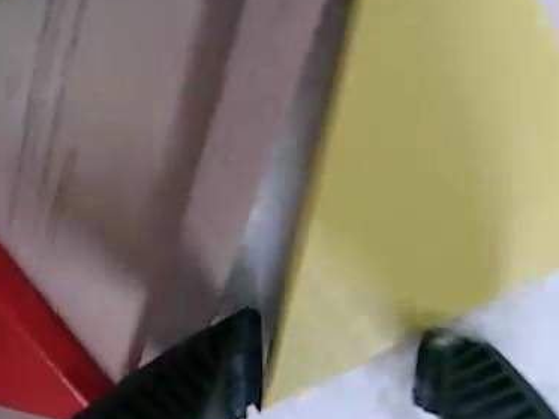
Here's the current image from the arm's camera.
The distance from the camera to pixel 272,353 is 13.6 cm.
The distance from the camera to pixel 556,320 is 12.9 cm.
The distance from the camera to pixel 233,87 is 10.8 cm.
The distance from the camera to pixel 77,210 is 12.0 cm.
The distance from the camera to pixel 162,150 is 11.5 cm.
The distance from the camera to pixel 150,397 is 10.2 cm.
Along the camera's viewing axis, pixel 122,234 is 12.2 cm out.
